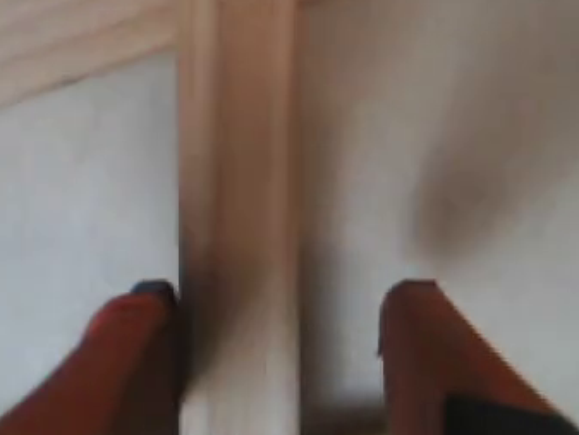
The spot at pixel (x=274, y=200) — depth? 11.2 cm
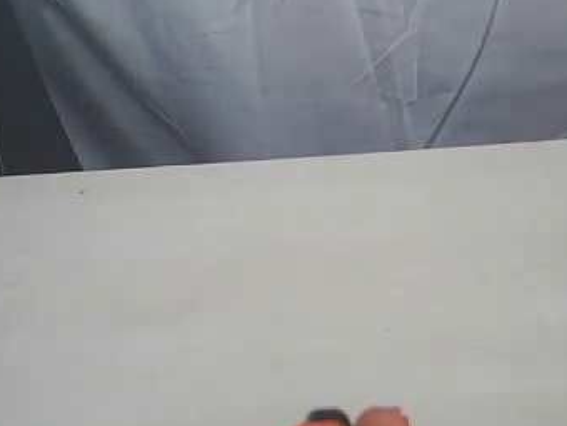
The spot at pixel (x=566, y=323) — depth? 46.1 cm
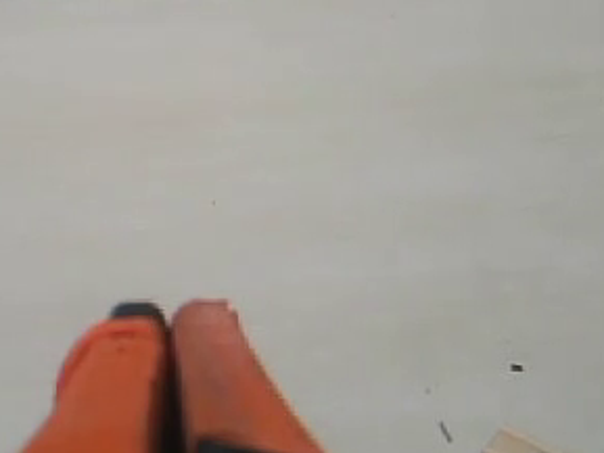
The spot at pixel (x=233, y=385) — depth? 9.7 cm
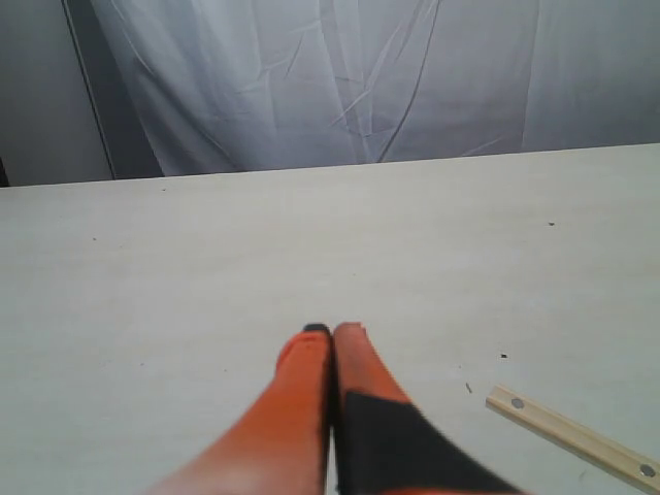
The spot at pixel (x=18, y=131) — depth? 90.0 cm
